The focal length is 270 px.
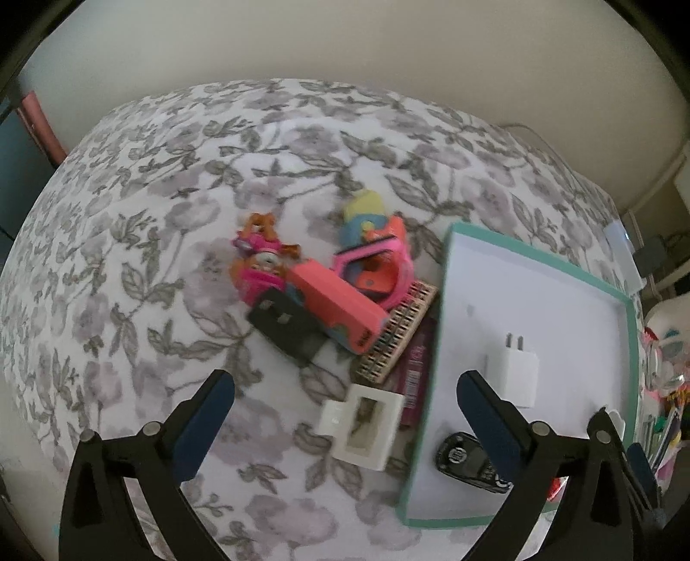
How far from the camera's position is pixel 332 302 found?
16.7 centimetres

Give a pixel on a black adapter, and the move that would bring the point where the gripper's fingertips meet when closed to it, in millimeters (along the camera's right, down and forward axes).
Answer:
[289, 328], offset (-30, -17, 16)

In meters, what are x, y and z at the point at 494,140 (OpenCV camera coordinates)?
(0.230, -0.239, 0.305)

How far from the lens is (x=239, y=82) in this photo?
1.170 ft

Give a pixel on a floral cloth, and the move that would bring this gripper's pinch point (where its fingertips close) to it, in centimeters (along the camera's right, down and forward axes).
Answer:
(173, 216), offset (-18.4, -12.1, 10.3)

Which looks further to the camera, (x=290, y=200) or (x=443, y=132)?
(x=443, y=132)

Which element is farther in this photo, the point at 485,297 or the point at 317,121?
the point at 317,121

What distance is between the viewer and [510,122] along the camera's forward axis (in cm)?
32.8

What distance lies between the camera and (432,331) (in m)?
0.19

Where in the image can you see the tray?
(449, 302)

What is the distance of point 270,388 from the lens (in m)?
0.18

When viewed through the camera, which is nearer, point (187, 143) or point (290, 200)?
point (290, 200)

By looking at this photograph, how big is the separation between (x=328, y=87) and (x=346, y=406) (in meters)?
0.45

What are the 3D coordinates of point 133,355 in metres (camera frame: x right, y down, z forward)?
(-0.190, 0.053, 0.181)

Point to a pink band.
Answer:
(380, 268)

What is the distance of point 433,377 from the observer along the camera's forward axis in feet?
0.52

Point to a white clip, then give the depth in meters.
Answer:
(362, 423), 0.151 meters

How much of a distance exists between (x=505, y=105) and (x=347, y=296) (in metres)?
0.45

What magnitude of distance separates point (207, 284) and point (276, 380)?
10.2 centimetres

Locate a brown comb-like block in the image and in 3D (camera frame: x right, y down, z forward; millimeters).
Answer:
(397, 337), at (37, 28, 179)

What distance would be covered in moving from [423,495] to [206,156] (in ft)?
1.38

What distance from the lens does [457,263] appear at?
0.22m

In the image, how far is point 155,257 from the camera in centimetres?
21.6
